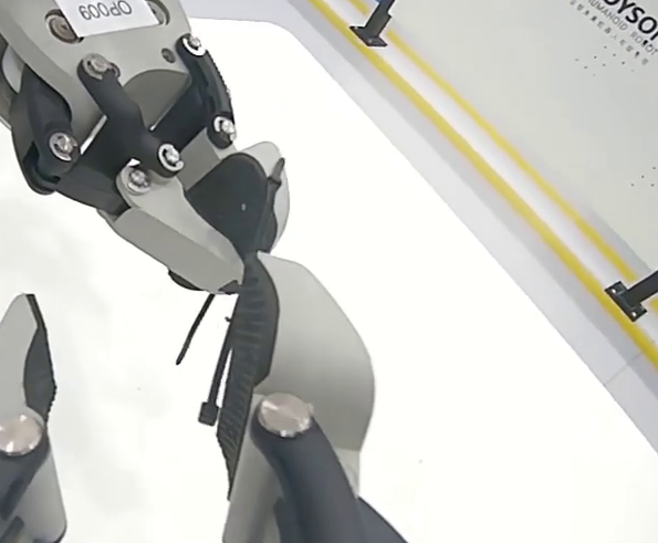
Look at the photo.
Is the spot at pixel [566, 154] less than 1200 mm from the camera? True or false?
false
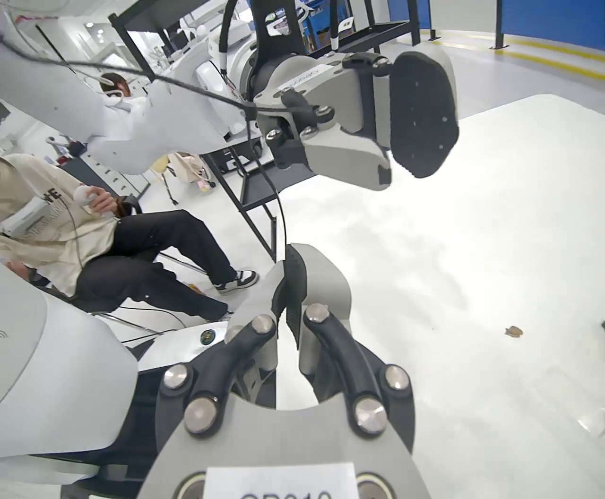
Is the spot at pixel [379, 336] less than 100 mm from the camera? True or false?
false
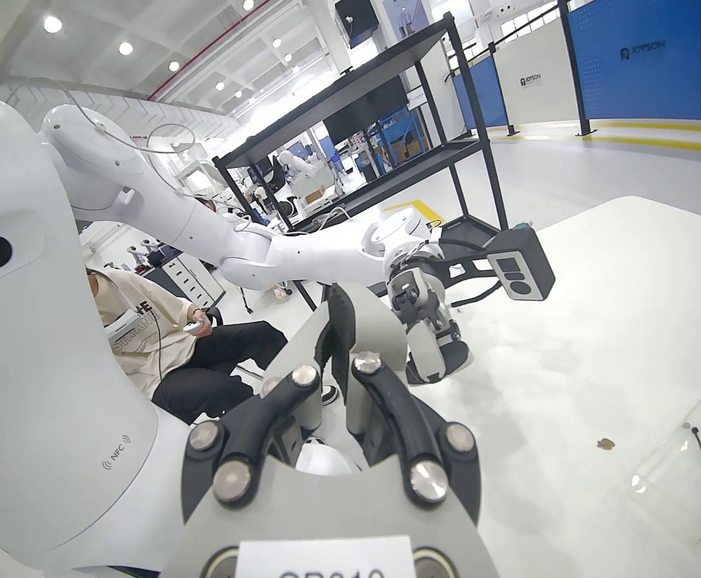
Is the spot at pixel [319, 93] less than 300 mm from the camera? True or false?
false
